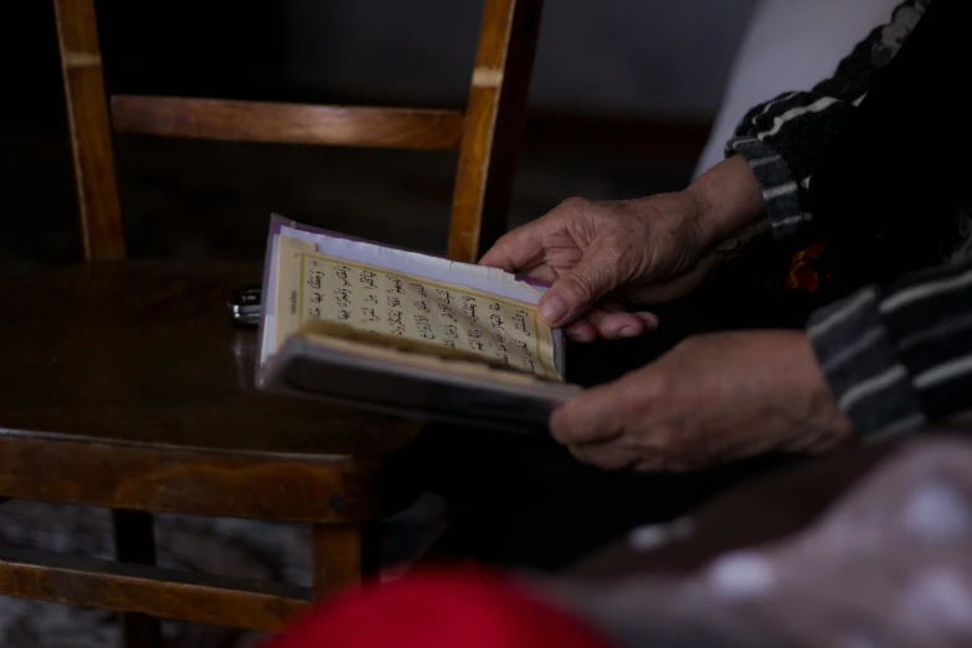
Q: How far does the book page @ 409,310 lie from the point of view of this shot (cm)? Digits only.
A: 102.1
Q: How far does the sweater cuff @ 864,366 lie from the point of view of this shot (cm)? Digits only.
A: 81.2
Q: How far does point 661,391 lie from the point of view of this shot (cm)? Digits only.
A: 86.8
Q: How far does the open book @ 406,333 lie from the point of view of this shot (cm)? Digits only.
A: 98.0
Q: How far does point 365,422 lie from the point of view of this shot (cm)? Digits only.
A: 96.9
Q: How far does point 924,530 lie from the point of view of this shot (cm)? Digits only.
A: 65.5
